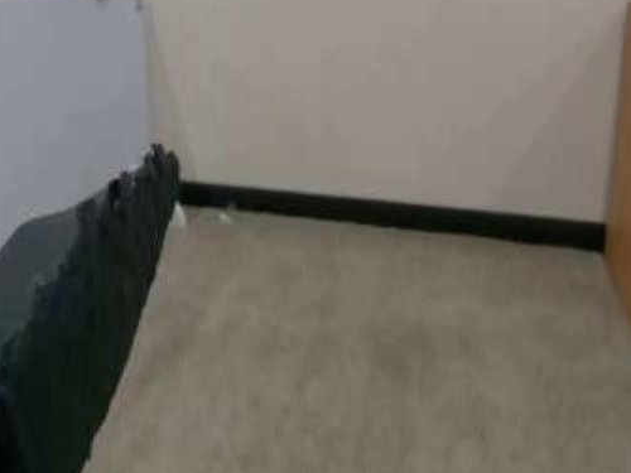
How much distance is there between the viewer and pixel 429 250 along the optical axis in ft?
4.553

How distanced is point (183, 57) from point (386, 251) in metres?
0.623

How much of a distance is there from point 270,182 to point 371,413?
2.395 feet

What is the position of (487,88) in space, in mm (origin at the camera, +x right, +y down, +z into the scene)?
(395, -253, 1353)

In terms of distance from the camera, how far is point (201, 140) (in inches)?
62.35

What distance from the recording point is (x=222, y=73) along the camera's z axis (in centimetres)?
152.2

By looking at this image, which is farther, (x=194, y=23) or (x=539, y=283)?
(x=194, y=23)

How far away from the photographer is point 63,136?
1283mm

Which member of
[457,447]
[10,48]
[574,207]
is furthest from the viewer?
[574,207]

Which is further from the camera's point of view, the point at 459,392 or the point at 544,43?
the point at 544,43

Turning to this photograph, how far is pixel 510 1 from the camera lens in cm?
129.1

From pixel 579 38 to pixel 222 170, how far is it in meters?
0.892

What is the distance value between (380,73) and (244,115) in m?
0.353

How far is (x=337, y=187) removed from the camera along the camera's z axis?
1514 mm

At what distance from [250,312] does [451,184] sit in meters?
0.549

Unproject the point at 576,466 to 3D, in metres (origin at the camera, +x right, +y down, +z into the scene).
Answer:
(0.354, 0.233, 0.814)

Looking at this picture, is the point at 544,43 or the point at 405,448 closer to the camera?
the point at 405,448

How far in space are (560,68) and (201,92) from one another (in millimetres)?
864

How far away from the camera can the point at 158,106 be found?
5.232 ft

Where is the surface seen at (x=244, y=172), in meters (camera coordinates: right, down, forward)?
(-0.174, -0.125, 1.572)

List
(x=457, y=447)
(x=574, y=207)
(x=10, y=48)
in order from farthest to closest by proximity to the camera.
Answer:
(x=574, y=207), (x=10, y=48), (x=457, y=447)

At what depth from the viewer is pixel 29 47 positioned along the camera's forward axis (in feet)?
3.843

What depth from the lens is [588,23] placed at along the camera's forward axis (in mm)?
1259
